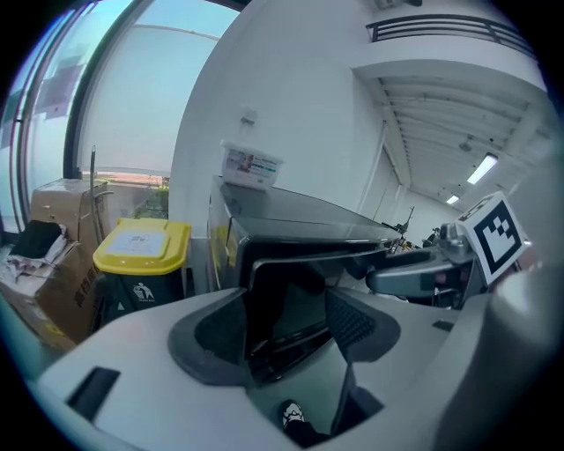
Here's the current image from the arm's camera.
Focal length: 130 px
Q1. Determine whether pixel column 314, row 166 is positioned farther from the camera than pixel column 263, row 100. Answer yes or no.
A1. Yes.

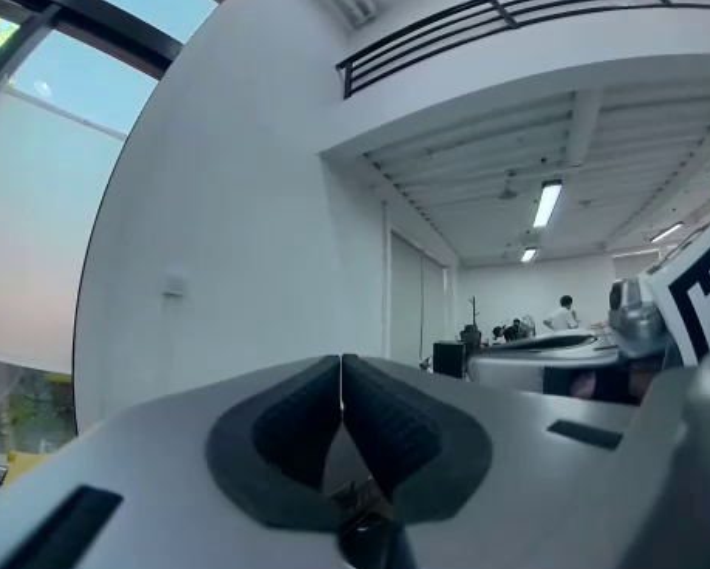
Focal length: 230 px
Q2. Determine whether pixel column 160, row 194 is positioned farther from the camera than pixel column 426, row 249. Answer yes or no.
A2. No.

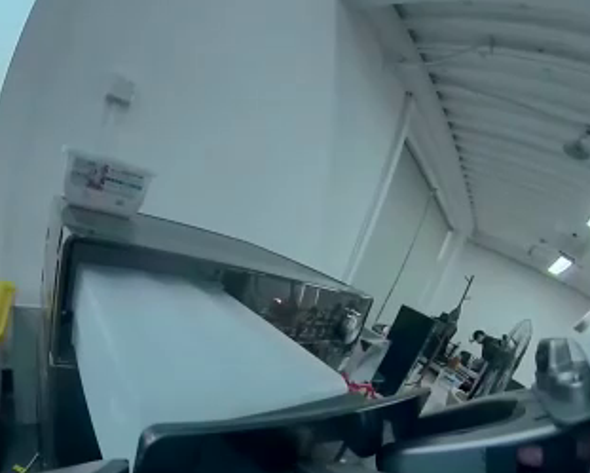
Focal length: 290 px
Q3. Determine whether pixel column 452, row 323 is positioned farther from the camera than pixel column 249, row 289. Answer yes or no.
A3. Yes.

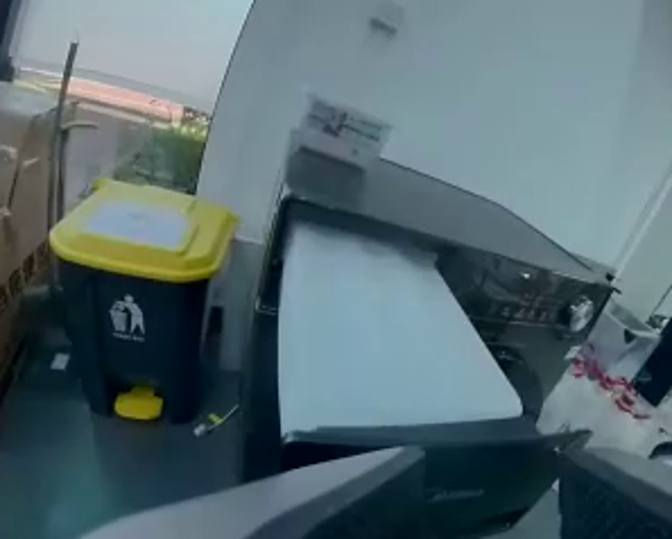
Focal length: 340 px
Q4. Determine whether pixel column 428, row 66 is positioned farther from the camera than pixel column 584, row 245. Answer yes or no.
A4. No.

